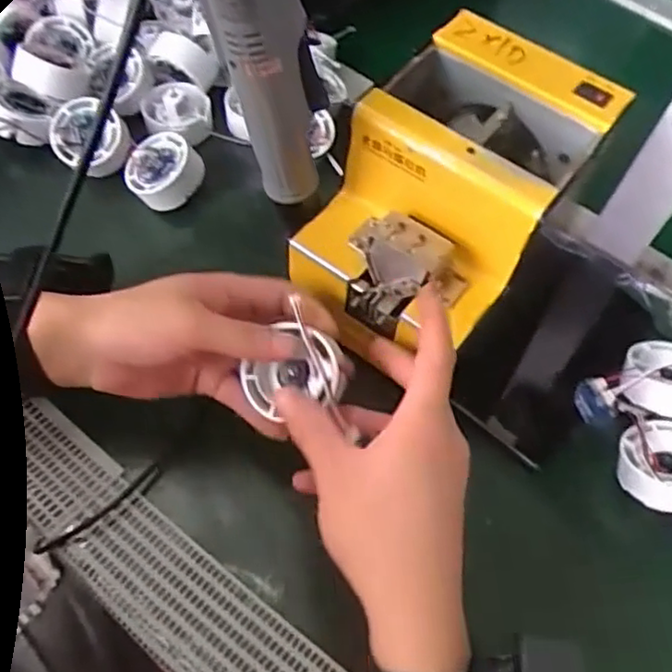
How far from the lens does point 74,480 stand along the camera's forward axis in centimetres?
40.2

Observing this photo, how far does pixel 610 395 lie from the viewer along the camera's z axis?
421 millimetres

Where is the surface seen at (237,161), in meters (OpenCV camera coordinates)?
(-0.084, -0.149, 0.576)

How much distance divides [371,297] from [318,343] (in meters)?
0.056

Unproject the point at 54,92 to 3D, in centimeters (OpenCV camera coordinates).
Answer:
(-22.1, -19.1, 53.1)

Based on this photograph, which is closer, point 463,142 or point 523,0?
point 463,142

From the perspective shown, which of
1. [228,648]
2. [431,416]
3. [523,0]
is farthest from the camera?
[523,0]

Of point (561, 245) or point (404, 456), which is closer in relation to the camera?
point (404, 456)

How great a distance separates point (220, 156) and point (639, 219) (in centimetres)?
33.2

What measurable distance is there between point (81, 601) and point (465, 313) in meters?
0.356

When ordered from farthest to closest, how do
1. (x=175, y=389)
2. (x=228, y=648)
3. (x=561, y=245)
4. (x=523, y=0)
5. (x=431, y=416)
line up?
(x=523, y=0)
(x=561, y=245)
(x=175, y=389)
(x=228, y=648)
(x=431, y=416)

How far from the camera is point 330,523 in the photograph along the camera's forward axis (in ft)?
1.035

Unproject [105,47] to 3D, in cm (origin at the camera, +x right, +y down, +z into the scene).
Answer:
(-19.0, -23.7, 55.7)

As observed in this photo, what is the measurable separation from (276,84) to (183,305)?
121mm

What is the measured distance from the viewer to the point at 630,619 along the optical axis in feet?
1.489

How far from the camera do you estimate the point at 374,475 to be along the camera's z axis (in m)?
0.318

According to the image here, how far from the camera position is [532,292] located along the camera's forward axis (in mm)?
572

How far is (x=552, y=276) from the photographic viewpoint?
1.791ft

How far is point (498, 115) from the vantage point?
402 mm

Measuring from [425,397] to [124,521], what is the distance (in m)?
0.196

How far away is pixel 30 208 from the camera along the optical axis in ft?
1.836

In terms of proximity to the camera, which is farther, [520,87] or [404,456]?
[520,87]

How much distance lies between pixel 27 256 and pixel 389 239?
0.217m
